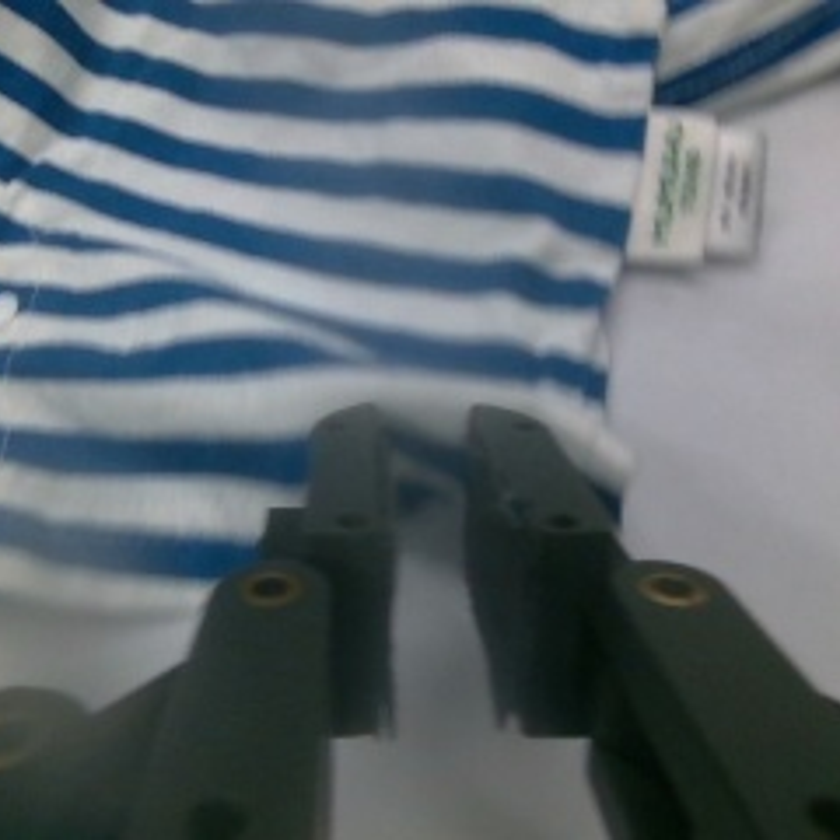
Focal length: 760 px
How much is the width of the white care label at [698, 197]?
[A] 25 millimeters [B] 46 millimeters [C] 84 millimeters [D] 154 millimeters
[A]
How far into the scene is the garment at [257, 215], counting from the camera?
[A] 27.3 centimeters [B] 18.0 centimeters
[B]
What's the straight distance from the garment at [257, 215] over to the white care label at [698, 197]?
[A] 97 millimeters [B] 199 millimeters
[A]
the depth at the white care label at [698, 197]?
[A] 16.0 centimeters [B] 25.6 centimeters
[A]
